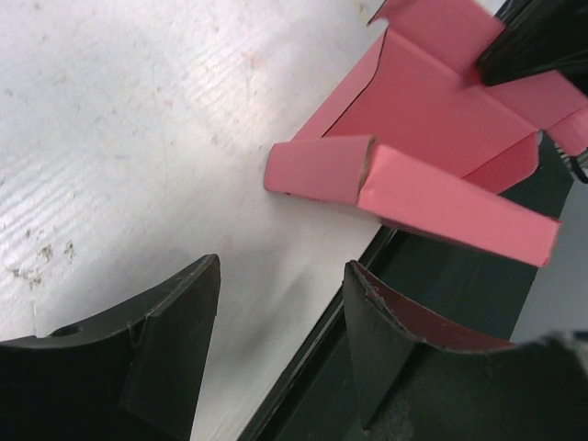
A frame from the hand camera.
1. If you measured from the camera, how much farther would the point at x=226, y=39 be than the point at x=129, y=142? No need to be exact. Reply in plain English.
Depth difference is 0.03 m.
2. Estimate, in the real 3D scene, the distance from the point at x=393, y=307 to the pink thin-card paper box at x=433, y=138. No need to be exact. Reply in plain English.
~0.13 m
3. Roughly how far is the point at x=358, y=257 from the point at x=570, y=280 in the actual scene? No need to be exact. Reply in plain English.
It comes to 0.26 m.
4. What's the extra depth of the point at x=570, y=280 beyond the point at x=393, y=307? No need to be exact. Reply in plain English.
By about 0.25 m.
5. The pink thin-card paper box at x=433, y=138 — depth? No need to be exact. Reply in plain English.
Somewhere near 0.19 m.
6. How big is the depth gap between the point at x=358, y=257 and the point at x=93, y=240? No need to be exact. Reply in plain English.
The point at x=358, y=257 is farther by 0.07 m.
7. What's the z-distance of the point at x=96, y=88 from the camera? No need to be exact. Reply in plain English.
It's 0.15 m away.
8. I'd like to know the distance between the point at x=226, y=39 and the point at x=129, y=142. No need to be exact. Reply in plain English.
Roughly 0.08 m in a straight line.
